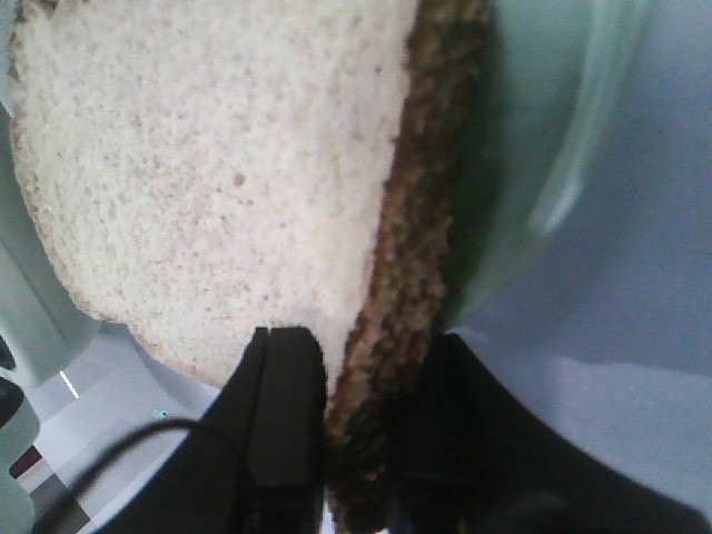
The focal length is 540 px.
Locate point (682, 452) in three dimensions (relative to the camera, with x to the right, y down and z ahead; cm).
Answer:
(6.8, 4.4, 11.4)

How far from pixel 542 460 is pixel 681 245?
47mm

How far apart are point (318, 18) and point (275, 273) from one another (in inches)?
1.97

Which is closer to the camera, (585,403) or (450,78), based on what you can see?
(450,78)

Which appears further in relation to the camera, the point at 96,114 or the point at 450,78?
the point at 96,114

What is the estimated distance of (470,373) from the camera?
94 millimetres

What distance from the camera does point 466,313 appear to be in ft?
0.384

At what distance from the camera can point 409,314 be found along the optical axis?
85mm

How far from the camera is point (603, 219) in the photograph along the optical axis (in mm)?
100

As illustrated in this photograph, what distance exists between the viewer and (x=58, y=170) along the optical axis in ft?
0.492

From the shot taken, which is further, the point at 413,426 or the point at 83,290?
the point at 83,290

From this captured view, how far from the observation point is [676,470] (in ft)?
0.385

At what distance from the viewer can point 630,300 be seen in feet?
0.344

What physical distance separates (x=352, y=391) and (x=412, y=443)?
1.2cm

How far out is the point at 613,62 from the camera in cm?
8.5

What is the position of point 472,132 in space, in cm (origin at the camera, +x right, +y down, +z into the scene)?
(1.9, -1.8, 8.9)

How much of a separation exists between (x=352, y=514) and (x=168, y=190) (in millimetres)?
79

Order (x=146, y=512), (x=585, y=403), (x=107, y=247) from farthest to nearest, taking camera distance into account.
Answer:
1. (x=107, y=247)
2. (x=585, y=403)
3. (x=146, y=512)

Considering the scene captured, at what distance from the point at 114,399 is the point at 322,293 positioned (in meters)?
0.290

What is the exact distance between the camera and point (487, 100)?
88 millimetres

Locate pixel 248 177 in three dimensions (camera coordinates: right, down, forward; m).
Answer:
(-0.022, -0.013, 0.109)

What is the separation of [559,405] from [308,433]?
7.3 centimetres

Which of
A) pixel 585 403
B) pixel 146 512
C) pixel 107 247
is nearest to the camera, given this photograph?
pixel 146 512
